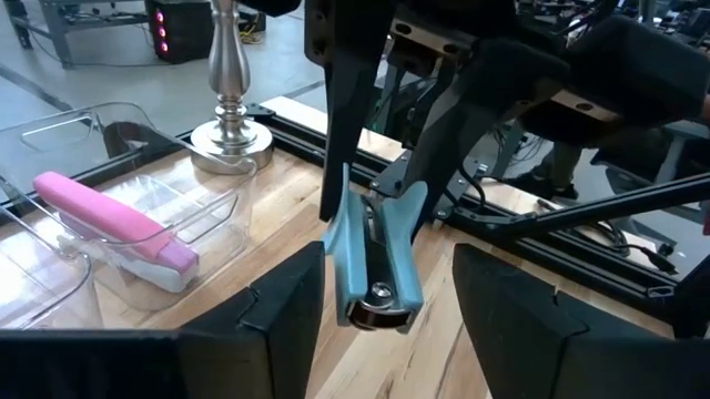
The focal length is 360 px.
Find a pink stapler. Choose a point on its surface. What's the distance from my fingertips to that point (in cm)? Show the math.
Where the fingertips would meet: at (391, 265), depth ≈ 11.0 cm
Pink stapler: at (156, 256), depth ≈ 34.8 cm
Forward = object depth − fingertip depth = 34.8 − 11.0 = 23.8 cm
Right of the fingertips ≈ -20.6 cm
Down from the fingertips ≈ 3.4 cm
Distance = √(forward² + right² + down²) = √(23.8² + (-20.6)² + 3.4²) = 31.7 cm
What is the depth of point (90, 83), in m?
3.025
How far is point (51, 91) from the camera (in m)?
2.819
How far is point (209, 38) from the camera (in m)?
3.654
